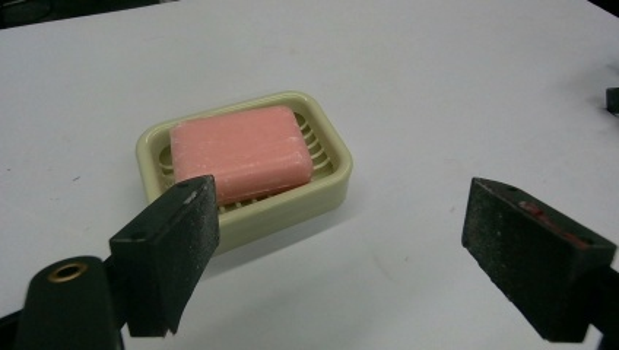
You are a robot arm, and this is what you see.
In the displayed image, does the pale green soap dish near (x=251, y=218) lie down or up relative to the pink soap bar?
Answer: Down
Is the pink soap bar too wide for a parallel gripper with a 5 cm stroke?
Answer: Yes
